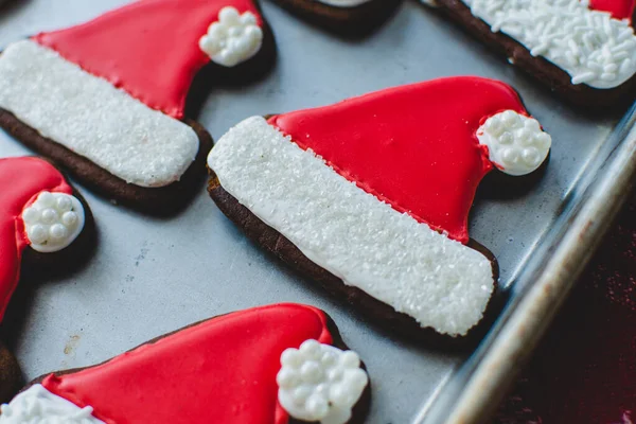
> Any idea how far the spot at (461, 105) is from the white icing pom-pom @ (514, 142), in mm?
About 17 millimeters
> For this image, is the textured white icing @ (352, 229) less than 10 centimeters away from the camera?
No
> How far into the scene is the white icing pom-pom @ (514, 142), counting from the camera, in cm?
About 26.4 centimeters
